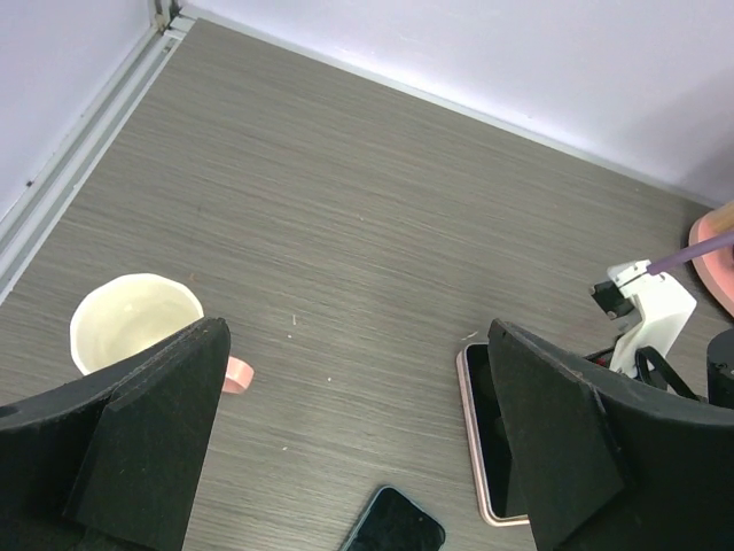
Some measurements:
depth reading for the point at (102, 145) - 47 centimetres
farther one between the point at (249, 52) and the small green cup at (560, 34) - Not visible
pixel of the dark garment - No dark garment visible
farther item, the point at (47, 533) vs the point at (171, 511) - The point at (171, 511)
